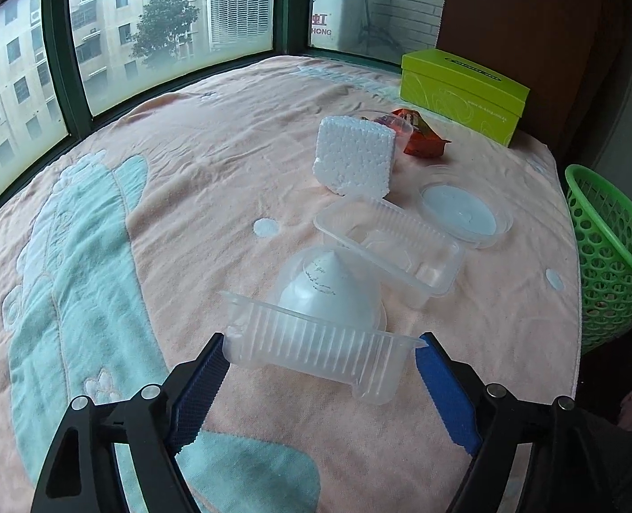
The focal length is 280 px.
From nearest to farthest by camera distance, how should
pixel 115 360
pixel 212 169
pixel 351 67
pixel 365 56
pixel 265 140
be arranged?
pixel 115 360 → pixel 212 169 → pixel 265 140 → pixel 351 67 → pixel 365 56

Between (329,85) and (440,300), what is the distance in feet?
1.398

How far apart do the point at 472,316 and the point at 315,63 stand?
0.679m

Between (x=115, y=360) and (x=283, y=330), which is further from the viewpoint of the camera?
(x=115, y=360)

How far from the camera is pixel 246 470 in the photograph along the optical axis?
0.100m

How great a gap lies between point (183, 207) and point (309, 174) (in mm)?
116

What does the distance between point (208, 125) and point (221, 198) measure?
172 millimetres

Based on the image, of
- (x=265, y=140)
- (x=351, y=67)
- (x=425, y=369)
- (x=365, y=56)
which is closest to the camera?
(x=425, y=369)

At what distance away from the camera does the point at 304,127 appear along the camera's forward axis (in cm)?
30.7

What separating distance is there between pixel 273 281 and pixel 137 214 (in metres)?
0.145

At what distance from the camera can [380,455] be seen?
4.19 inches

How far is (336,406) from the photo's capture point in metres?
0.124

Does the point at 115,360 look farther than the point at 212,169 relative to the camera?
No

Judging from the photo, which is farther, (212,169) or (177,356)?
(212,169)

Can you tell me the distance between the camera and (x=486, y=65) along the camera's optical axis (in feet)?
1.175

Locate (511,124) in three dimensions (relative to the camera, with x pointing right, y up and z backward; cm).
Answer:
(29.0, 20.1, -29.9)

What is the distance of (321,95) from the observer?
37.8 cm

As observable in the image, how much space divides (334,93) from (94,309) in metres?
0.435

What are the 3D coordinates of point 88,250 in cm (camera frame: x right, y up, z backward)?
(-19.9, 0.7, -17.9)

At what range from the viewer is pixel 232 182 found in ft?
0.773

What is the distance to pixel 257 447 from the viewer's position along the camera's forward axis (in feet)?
0.357

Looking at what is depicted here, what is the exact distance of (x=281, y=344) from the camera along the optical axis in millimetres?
106

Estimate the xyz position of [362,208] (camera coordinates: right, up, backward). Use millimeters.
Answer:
(37, 39, -215)
